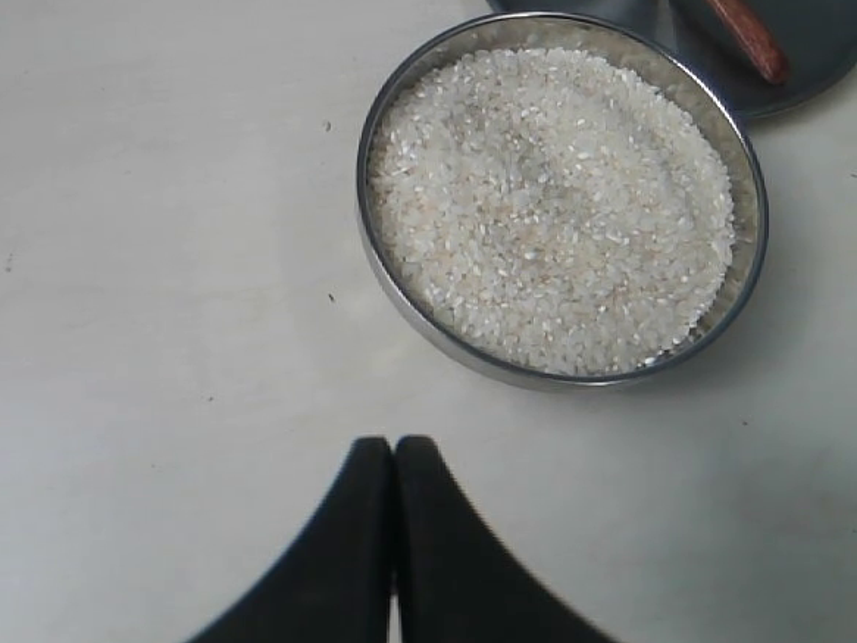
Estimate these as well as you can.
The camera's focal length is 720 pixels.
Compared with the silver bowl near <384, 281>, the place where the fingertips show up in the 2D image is lower.
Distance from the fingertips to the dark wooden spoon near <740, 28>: 12.2 inches.
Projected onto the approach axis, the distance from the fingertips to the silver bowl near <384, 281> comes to 4.6 inches.
